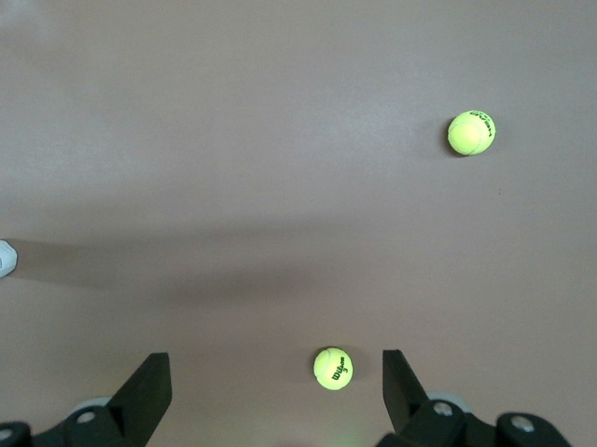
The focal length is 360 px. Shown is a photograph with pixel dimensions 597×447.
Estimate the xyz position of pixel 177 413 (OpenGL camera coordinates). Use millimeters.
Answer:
(-245, -376, -714)

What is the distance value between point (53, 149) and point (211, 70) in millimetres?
323

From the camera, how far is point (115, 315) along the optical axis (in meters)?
0.690

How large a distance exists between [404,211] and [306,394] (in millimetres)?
392

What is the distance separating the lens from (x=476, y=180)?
602mm

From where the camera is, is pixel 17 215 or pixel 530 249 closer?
pixel 530 249

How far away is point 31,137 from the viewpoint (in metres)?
0.644

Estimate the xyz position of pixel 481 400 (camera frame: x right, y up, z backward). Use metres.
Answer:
(0.337, -0.328, -0.666)

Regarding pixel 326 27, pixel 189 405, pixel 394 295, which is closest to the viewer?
pixel 326 27

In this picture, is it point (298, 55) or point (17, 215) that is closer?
point (298, 55)

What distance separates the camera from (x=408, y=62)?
0.581 metres

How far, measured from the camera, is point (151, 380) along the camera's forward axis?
5.27 inches

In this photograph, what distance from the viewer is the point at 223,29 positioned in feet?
1.942

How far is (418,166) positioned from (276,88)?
27.1 centimetres

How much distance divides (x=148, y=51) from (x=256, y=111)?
0.688 ft

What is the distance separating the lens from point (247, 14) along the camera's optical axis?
58.6 cm

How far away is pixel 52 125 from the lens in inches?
25.12
